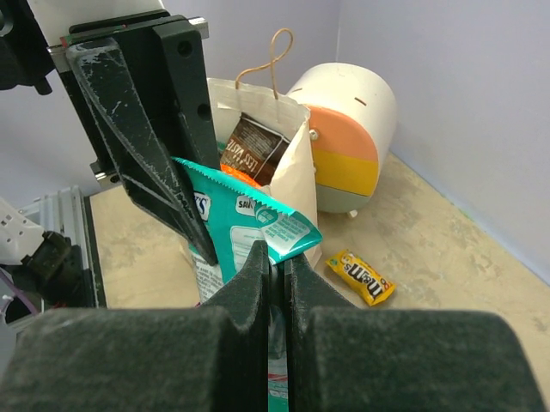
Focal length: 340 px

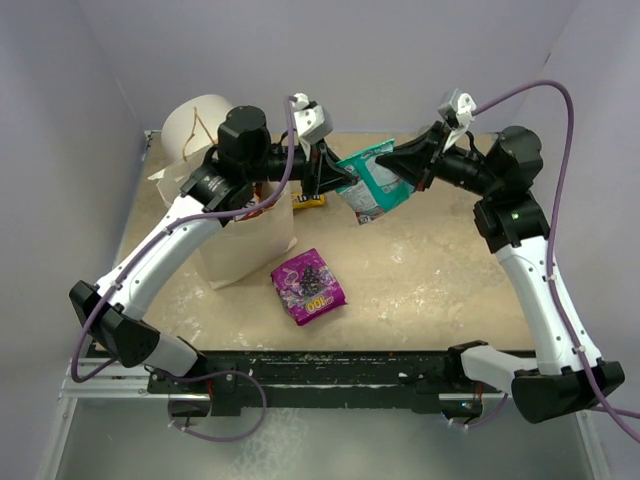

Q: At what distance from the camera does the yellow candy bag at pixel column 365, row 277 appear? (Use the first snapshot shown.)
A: 0.577 m.
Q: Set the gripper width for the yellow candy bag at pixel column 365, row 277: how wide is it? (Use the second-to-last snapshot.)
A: 0.051 m.
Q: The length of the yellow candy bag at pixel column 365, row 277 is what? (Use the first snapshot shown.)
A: 0.113 m.
